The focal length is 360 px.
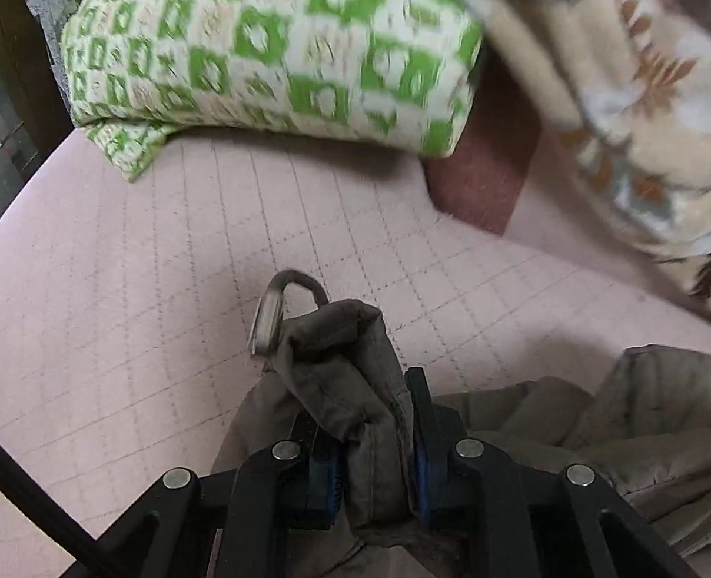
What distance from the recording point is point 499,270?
31.3cm

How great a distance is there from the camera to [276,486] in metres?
0.067

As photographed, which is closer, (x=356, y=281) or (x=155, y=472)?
(x=155, y=472)

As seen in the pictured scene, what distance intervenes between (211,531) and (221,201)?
0.297 meters

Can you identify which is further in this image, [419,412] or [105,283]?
[105,283]

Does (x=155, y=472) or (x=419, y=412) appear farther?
(x=155, y=472)

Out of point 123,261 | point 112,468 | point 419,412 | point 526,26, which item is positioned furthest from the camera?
point 123,261

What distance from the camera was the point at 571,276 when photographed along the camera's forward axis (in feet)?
1.035

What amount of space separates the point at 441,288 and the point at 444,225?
0.078 m

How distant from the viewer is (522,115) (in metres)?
0.249

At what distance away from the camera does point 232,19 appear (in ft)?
0.624

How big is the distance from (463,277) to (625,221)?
157 mm

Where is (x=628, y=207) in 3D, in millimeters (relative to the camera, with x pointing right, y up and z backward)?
(223, 67, -229)

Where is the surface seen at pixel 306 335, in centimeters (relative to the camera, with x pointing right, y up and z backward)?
(-1.3, -1.2, -9.3)

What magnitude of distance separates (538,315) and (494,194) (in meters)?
0.121

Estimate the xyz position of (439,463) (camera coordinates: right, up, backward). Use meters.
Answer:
(0.018, -0.039, -0.073)

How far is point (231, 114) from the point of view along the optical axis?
26.9 centimetres

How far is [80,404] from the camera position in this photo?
21.8 cm

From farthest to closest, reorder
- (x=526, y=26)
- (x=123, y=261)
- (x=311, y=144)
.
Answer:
(x=311, y=144) → (x=123, y=261) → (x=526, y=26)

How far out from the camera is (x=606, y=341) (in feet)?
0.905

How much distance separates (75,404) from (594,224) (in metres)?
0.487

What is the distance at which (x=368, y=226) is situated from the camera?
0.318 m

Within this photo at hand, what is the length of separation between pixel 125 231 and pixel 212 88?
0.161m
